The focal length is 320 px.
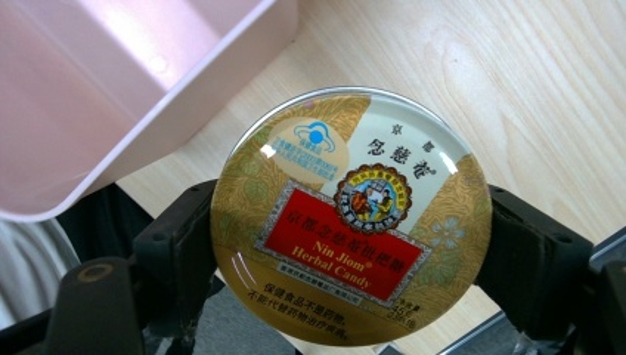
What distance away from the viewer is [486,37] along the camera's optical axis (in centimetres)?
22.6

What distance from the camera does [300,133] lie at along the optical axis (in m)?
0.065

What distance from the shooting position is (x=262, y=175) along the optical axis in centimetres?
6.8

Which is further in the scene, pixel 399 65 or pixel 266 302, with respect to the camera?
pixel 399 65

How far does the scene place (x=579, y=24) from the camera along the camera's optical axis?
22.4 centimetres

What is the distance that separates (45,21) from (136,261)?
253mm

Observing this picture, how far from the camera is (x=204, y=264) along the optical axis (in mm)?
73

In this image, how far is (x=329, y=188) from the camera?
0.222ft

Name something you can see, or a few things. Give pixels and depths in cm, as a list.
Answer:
- round candy tin (350, 218): 6.9 cm

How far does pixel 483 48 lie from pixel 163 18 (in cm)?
22.7

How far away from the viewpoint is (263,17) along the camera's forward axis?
11.1 centimetres

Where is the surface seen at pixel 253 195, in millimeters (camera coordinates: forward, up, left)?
(69, -4, 13)

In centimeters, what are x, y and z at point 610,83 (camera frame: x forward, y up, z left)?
(23.5, 6.9, -21.9)

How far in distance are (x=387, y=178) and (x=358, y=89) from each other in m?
0.019

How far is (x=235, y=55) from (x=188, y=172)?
0.148m

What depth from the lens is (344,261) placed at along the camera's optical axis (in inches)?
2.83

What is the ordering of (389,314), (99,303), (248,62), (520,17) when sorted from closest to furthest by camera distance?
(99,303)
(389,314)
(248,62)
(520,17)

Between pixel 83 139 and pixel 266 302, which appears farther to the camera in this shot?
pixel 83 139
